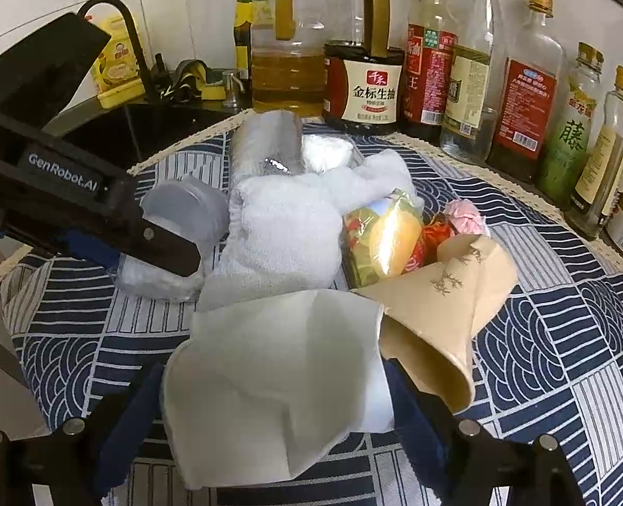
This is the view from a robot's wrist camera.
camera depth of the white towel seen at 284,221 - 16.0cm
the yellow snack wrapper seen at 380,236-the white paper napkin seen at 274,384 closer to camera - The white paper napkin
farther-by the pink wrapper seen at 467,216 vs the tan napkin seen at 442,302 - 6.8cm
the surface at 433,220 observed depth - 19.3cm
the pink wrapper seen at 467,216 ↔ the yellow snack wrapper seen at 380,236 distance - 6.3cm
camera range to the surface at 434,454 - 6.3cm
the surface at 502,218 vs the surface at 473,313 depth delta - 14.2cm
